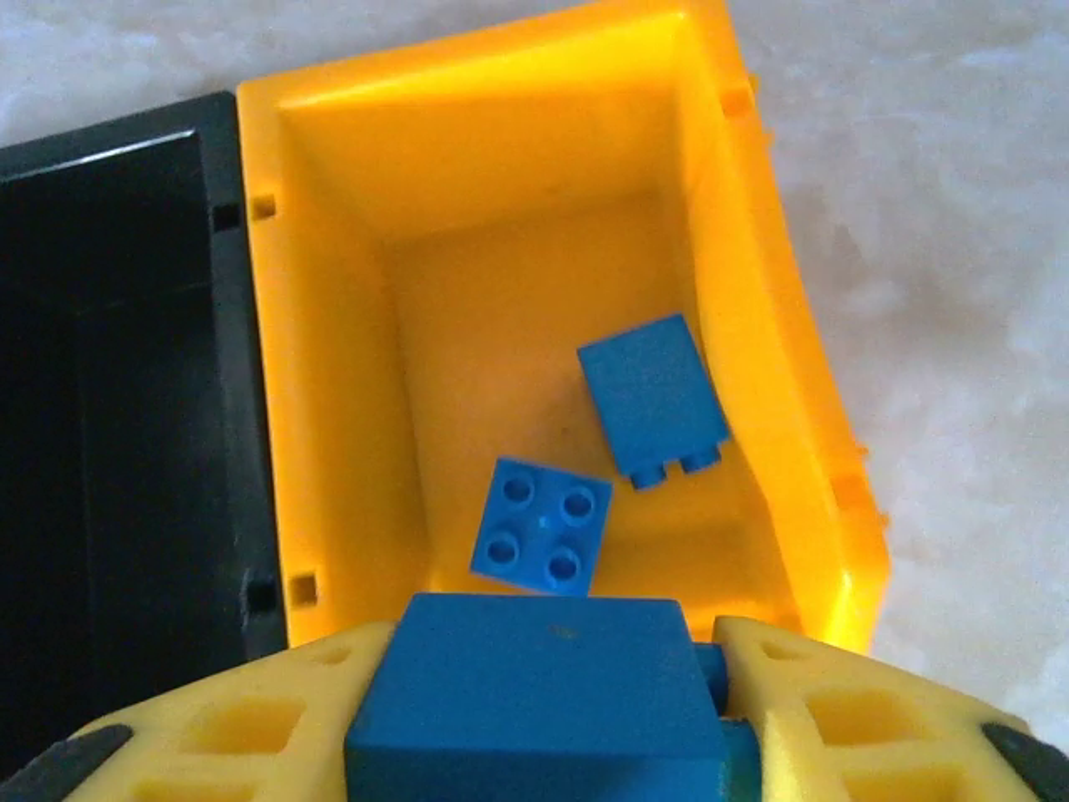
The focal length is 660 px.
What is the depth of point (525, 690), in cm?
6.8
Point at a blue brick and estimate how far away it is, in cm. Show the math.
Location: (503, 697)
Opposite edges: (364, 698), (709, 698)
Apparent size = 709 - 364 = 345 px
True size: about 3.6 cm
Distance from the camera = focal length * true size / apparent size = 660 * 3.6 / 345 = 6.9 cm
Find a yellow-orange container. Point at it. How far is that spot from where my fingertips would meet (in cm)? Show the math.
Where the fingertips would meet: pixel (539, 656), depth: about 9.3 cm
Yellow-orange container: pixel (476, 204), depth: about 21.7 cm
Forward = object depth - fingertip depth = 21.7 - 9.3 = 12.4 cm
Right of the fingertips: about -2.0 cm
Down from the fingertips: about -10.2 cm
Distance = sqrt(forward^2 + right^2 + down^2) = sqrt(12.4^2 + (-2.0)^2 + (-10.2)^2) = 16.2 cm
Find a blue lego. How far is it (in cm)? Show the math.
Location: (652, 388)
Opposite edges: (630, 329), (676, 458)
Apparent size = sqrt((676 - 630)^2 + (458 - 329)^2) = 137 px
True size: about 3.8 cm
Distance from the camera = focal length * true size / apparent size = 660 * 3.8 / 137 = 18.3 cm
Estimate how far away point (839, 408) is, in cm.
13.4
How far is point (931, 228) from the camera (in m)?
0.214
